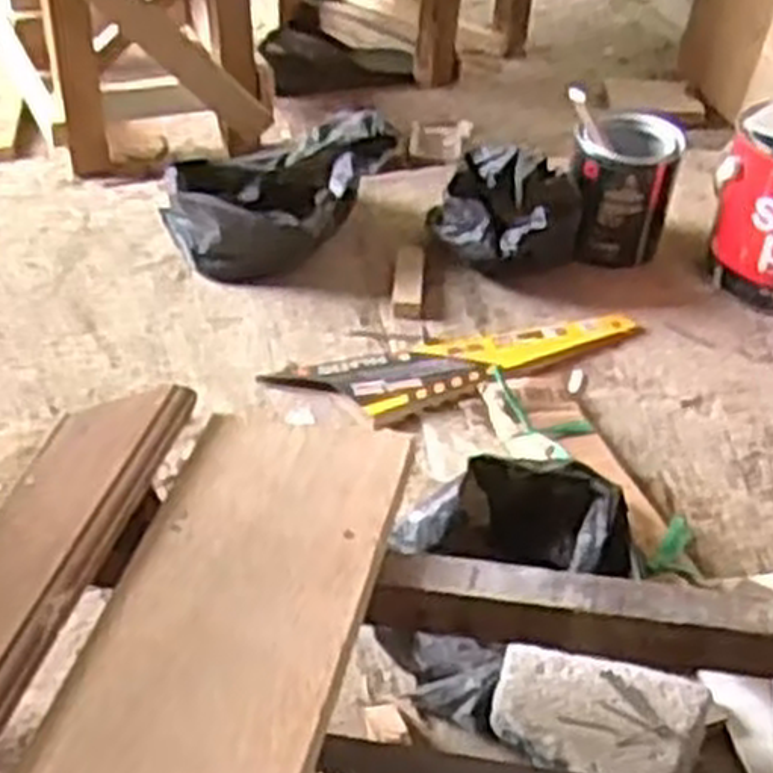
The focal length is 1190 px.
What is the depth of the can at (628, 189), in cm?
123.2
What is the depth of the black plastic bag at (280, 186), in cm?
119.2
